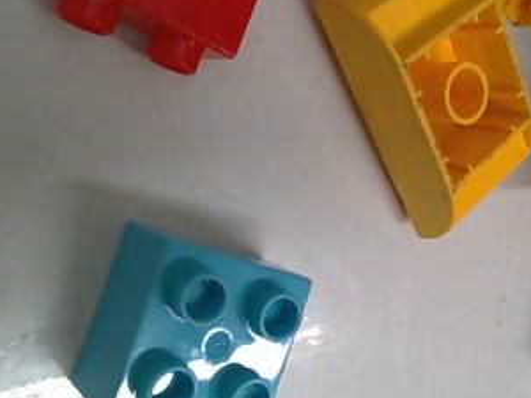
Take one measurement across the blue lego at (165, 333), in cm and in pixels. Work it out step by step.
Actual span ≈ 3.6 cm
Edge pixels: (95, 311), (284, 372)
Apparent span = √((284 - 95)² + (372 - 311)²) = 199 px
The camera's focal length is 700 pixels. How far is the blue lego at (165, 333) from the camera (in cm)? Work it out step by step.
Distance = focal length · actual span / apparent span = 700 · 3.6 / 199 = 12.7 cm
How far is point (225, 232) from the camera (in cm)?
14.2
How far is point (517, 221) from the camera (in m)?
0.201
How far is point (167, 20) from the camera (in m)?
0.113
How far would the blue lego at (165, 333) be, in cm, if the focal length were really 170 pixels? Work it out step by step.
Distance = focal length · actual span / apparent span = 170 · 3.6 / 199 = 3.1 cm
